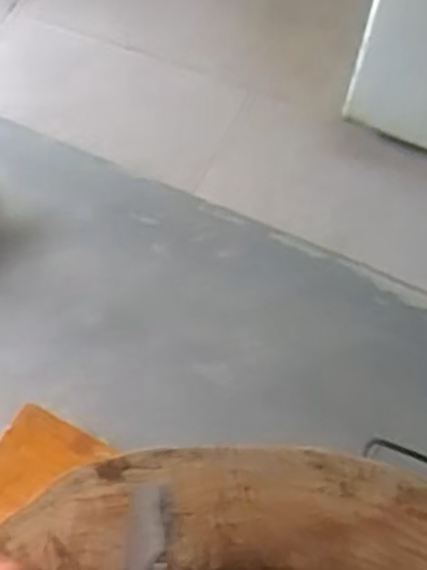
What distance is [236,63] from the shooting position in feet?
5.312

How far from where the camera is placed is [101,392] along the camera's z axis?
0.600m

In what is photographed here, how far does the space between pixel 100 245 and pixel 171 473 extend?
253mm

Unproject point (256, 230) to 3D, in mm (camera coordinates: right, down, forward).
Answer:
(33, -44, 674)

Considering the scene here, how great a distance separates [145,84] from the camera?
163.3 centimetres

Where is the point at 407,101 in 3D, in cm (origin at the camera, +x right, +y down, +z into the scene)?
(32.7, -31.5, 146.9)

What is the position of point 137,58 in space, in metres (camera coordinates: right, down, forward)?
(-0.155, -0.455, 1.642)

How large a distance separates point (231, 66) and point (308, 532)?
1.295 m

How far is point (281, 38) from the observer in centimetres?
164.8

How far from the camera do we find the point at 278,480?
0.471 m

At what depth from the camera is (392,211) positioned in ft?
5.106

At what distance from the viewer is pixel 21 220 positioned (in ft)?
2.162

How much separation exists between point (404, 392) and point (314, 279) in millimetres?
109

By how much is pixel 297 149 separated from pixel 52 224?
38.18 inches

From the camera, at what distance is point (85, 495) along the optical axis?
0.461m

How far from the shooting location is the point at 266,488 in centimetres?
46.8

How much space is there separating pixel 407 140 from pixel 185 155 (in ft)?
1.312
